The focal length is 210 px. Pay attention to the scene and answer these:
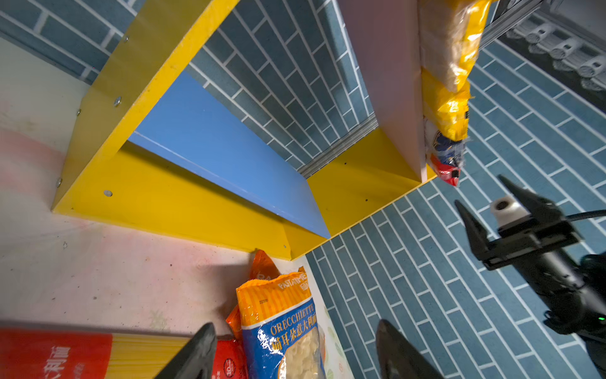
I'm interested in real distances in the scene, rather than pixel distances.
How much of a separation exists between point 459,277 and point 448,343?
0.164 meters

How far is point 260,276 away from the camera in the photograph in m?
0.421

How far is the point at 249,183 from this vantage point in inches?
13.22

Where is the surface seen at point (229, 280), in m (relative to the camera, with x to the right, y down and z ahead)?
(-0.122, 0.129, 0.400)

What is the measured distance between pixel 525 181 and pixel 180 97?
809 millimetres

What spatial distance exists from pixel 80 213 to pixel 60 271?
6.4cm

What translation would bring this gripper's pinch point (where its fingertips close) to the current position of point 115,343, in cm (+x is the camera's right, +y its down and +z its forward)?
(-17.2, 7.1, 11.0)

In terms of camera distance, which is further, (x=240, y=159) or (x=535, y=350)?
(x=535, y=350)

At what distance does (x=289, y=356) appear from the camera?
0.321 meters

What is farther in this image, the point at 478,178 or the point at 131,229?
the point at 478,178

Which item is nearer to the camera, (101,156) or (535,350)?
(101,156)

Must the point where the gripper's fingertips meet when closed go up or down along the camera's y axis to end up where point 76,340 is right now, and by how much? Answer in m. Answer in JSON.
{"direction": "down", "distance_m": 0.058}

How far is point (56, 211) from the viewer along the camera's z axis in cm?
23.3

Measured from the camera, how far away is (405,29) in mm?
212

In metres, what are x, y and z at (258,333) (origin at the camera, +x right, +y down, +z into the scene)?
(-0.051, 0.167, 0.301)

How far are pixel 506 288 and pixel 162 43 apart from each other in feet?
2.639

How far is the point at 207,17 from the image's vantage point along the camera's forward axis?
0.501 feet

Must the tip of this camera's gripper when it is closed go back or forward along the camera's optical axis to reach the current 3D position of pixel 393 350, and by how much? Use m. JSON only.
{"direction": "back", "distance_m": 0.020}

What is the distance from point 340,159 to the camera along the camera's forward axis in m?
0.635

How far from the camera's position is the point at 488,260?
29.8 centimetres

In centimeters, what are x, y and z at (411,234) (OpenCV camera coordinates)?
(36.3, 7.9, 65.8)

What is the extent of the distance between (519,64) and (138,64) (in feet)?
3.024

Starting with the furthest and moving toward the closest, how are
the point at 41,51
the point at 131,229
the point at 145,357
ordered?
the point at 41,51 > the point at 131,229 > the point at 145,357

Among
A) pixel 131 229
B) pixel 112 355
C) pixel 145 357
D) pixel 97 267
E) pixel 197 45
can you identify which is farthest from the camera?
pixel 131 229

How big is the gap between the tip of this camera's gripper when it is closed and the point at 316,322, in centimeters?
34.7

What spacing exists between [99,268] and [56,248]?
1.65 inches

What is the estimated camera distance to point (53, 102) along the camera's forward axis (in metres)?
0.295
